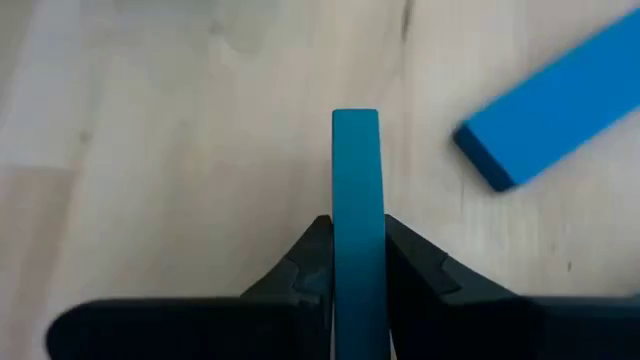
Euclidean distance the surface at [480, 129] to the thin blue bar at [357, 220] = 6.6 centimeters.
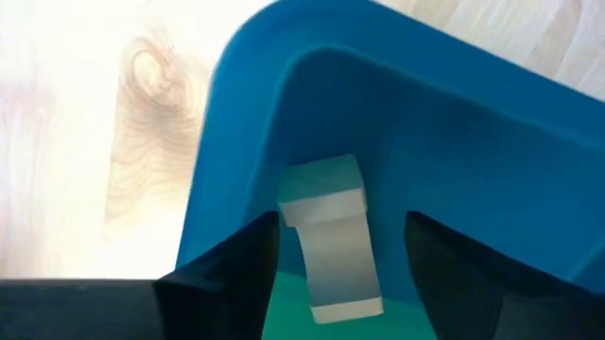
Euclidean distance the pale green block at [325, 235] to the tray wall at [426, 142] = 5.7 centimeters.
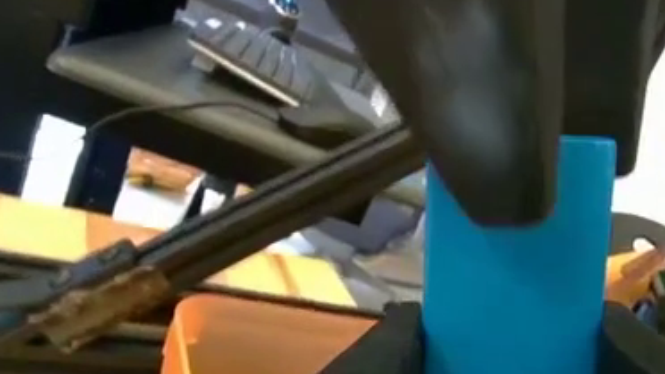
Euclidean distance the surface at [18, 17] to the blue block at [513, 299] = 53.6 centimeters.
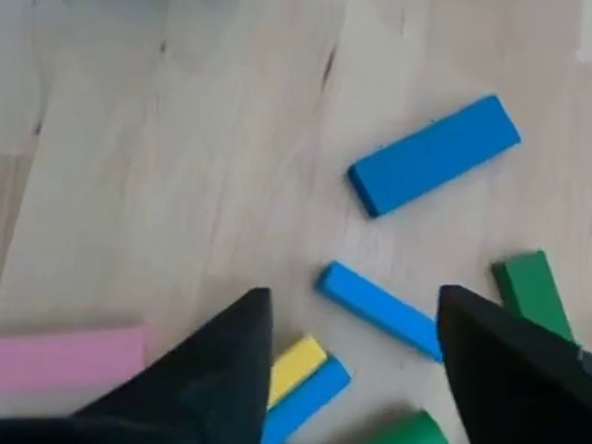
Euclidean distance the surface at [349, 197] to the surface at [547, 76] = 14.1 centimeters.
